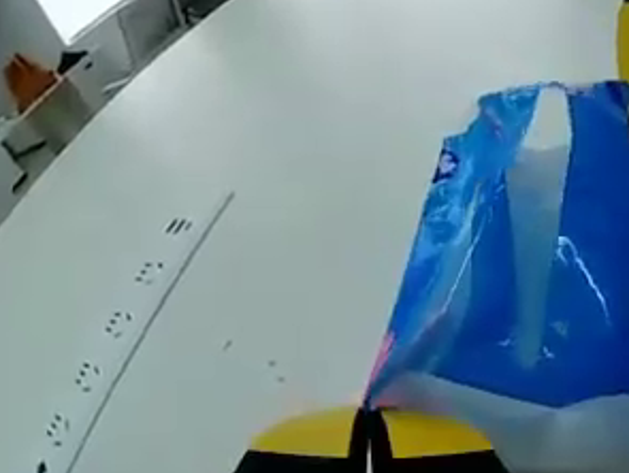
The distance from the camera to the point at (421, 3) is 42 centimeters.
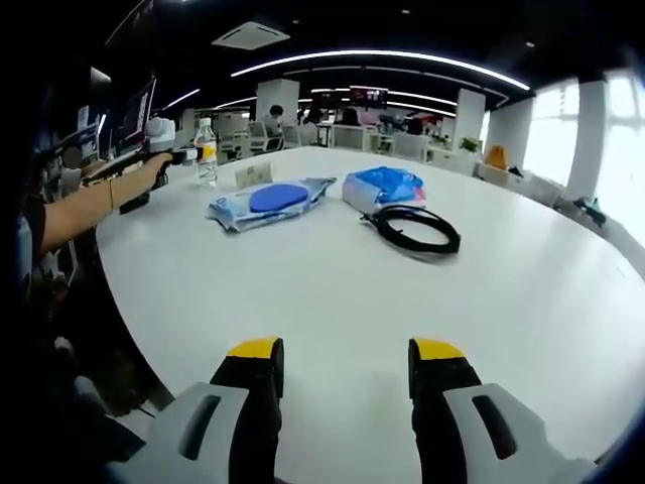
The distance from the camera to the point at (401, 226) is 32 centimeters.
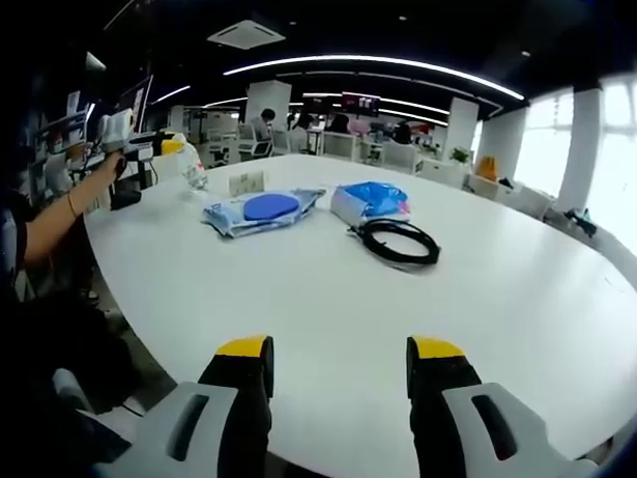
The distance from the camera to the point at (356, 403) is 12 centimeters.
